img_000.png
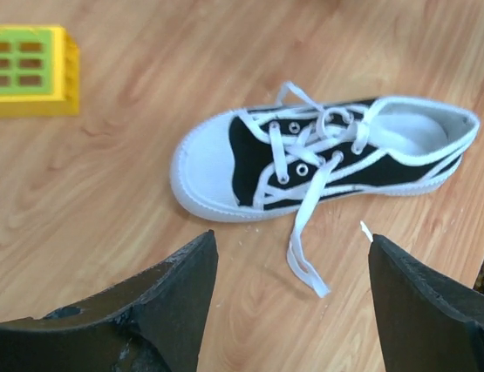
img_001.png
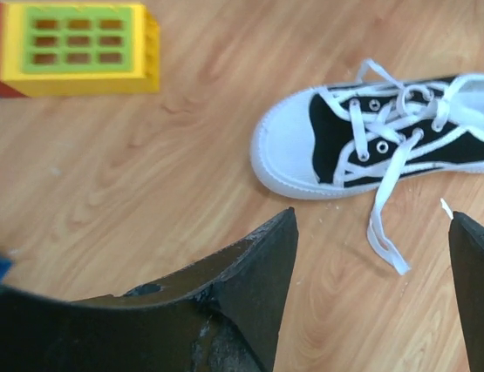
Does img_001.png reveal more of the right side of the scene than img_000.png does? no
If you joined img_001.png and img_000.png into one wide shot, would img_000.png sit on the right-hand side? yes
